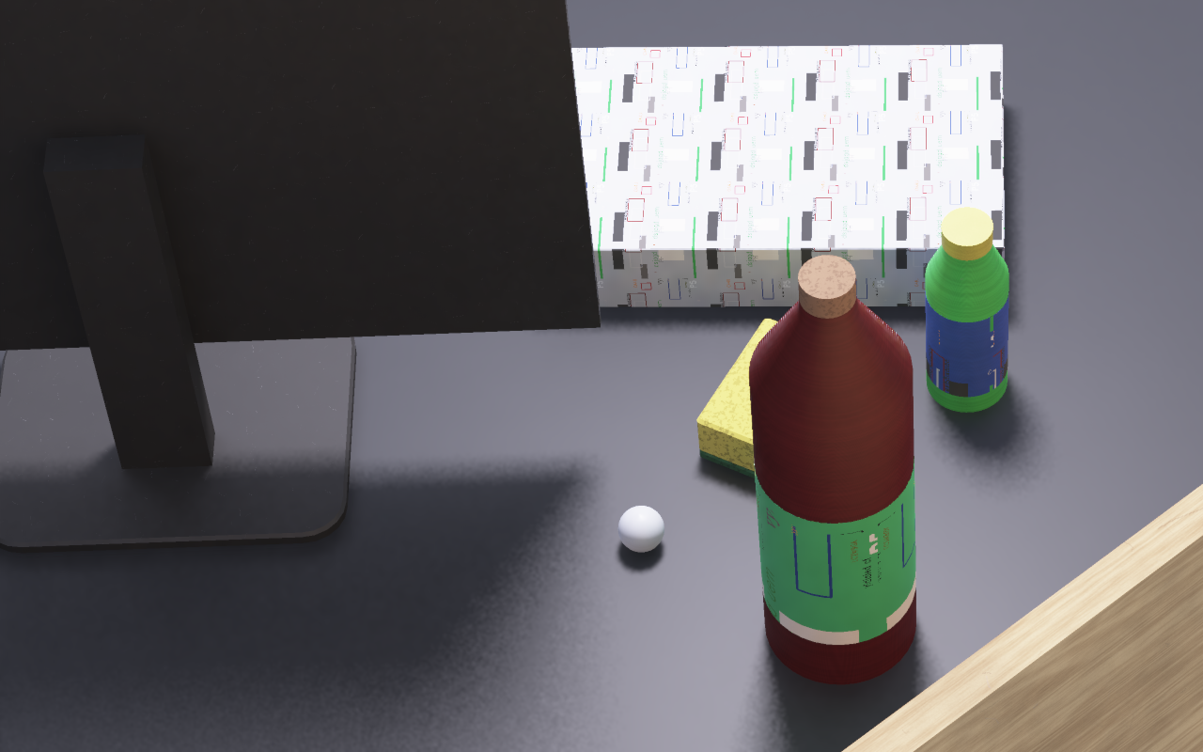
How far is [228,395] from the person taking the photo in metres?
2.470

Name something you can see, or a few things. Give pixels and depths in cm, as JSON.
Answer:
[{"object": "ball", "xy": [641, 528], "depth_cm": 236.7}, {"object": "bottle", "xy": [835, 482], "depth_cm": 216.9}]

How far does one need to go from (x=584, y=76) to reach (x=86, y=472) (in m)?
0.405

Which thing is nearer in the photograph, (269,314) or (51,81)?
(51,81)

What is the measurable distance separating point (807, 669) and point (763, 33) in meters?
0.512

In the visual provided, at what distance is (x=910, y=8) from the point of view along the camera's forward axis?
2648 millimetres

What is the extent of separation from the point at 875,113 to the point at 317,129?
430 mm

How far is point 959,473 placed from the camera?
2.407 metres

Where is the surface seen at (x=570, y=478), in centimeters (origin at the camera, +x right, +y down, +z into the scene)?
(-1.9, 6.2, 242.4)

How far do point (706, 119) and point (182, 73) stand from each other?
1.420ft

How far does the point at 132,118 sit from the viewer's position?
2235 millimetres

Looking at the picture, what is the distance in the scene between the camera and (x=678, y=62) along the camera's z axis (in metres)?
2.556

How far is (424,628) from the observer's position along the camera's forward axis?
2.363m

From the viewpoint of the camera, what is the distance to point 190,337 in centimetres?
237.2

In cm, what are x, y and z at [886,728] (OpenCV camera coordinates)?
(12.1, 14.9, 171.0)

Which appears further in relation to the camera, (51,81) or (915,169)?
(915,169)

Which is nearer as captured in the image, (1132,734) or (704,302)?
(1132,734)

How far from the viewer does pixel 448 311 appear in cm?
236.3
